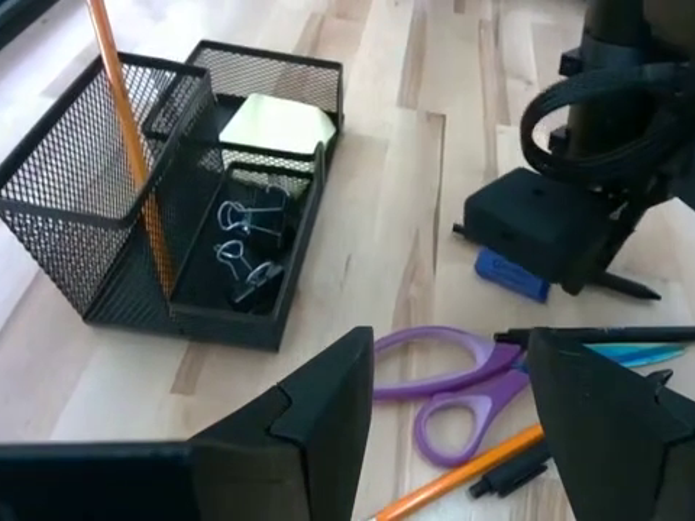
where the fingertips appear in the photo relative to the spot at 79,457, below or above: above
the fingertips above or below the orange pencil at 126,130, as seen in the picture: below
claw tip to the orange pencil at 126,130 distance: 8.2 in
